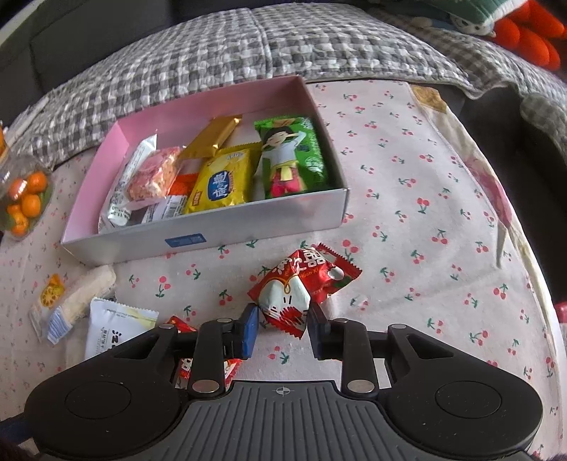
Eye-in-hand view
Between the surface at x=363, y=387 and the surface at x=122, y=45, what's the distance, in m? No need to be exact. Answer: Approximately 0.93 metres
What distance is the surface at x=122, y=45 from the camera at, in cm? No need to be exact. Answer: Approximately 51 centimetres
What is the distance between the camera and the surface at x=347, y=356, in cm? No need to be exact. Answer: Approximately 7 centimetres
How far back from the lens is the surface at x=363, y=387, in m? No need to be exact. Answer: Approximately 0.06 metres
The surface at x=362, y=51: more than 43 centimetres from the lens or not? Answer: No
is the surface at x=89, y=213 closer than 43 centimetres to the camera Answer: Yes
